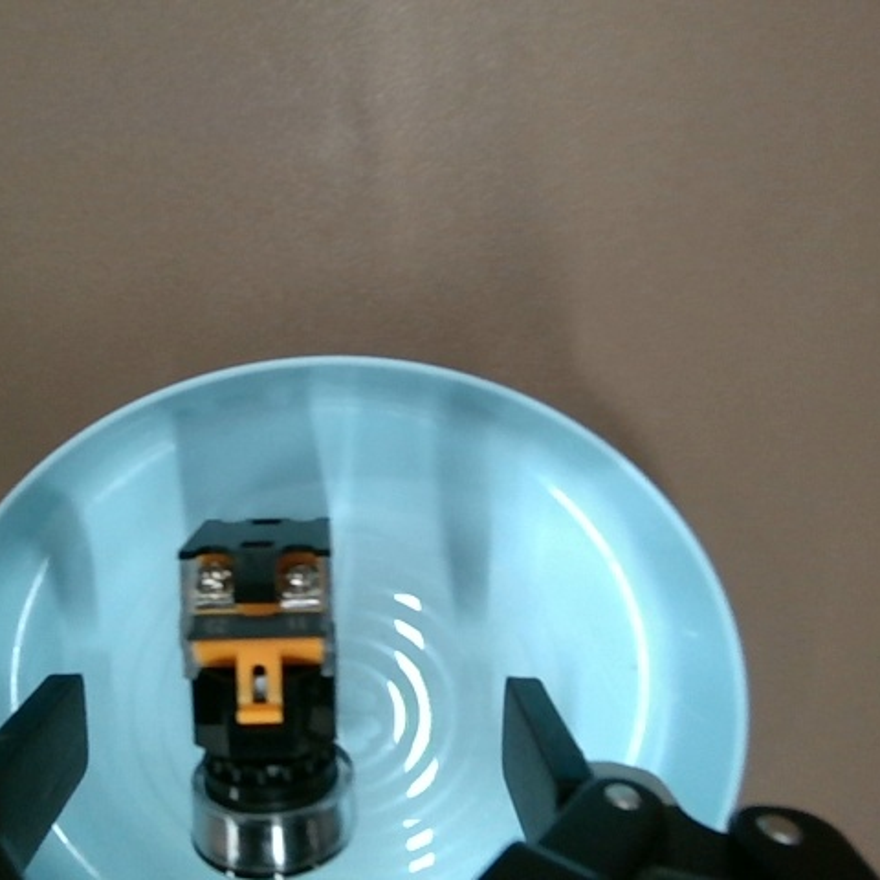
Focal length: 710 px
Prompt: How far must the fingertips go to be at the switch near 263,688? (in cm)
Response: 3

